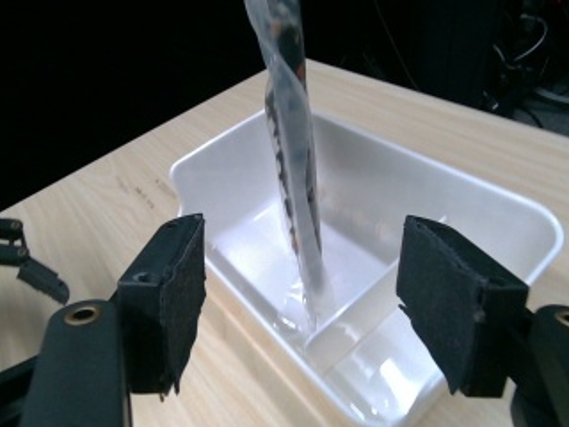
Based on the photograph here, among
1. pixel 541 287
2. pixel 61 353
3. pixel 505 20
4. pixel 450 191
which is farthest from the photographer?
pixel 505 20

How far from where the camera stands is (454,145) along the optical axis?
40.5 cm

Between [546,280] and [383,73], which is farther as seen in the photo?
[383,73]

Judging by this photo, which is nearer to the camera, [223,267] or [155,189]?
[223,267]

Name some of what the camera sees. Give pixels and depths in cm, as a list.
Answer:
- white tray (431,175): 25.3 cm

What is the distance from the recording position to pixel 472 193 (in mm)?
235

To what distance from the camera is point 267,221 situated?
368 millimetres

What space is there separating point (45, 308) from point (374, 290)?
29.5cm

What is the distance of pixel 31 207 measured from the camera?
46.0 centimetres

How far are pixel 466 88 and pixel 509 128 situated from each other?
99.9cm

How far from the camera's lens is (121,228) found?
40.1 centimetres

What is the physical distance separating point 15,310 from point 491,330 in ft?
1.323

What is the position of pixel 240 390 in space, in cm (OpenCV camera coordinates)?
(-3.0, 12.0, 25.9)

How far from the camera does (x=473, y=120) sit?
428 millimetres

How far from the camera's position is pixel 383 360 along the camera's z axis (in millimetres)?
257

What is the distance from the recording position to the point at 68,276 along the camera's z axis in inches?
14.32

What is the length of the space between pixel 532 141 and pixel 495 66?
1.100 m

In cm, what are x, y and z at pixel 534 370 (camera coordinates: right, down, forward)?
(4.0, 2.5, 6.3)
